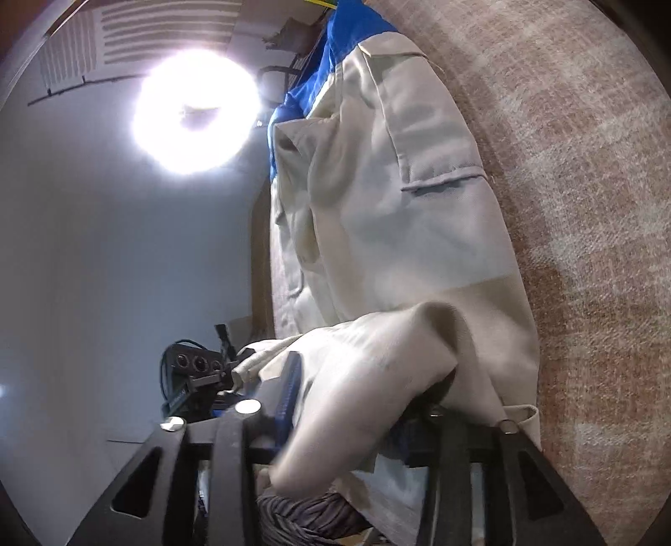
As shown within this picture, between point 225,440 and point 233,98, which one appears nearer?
point 225,440

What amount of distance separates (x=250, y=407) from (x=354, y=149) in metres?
0.170

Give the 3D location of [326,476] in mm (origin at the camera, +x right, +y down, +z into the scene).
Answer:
(-3, 54, 63)

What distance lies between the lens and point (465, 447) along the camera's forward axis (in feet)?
0.202

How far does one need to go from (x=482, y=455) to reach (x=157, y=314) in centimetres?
221.9

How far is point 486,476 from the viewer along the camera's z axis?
60 millimetres

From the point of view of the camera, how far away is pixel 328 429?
0.067m

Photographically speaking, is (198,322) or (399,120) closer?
(399,120)

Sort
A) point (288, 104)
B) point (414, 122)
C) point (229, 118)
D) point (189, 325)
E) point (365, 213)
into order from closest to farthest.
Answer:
point (414, 122), point (365, 213), point (288, 104), point (229, 118), point (189, 325)

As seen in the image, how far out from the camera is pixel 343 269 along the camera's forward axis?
0.179 m

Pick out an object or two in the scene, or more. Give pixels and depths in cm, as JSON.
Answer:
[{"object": "bright ceiling light", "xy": [193, 113], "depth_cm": 43.4}]

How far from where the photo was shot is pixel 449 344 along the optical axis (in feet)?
0.266

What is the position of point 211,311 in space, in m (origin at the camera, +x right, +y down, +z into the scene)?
(-1.051, 0.171, 2.030)

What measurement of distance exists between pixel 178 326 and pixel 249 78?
1.938m

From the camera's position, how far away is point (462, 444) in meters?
0.063

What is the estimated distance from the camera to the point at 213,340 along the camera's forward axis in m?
2.036

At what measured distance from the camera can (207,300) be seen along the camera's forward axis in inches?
79.80

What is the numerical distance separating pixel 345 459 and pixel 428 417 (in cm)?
3.1
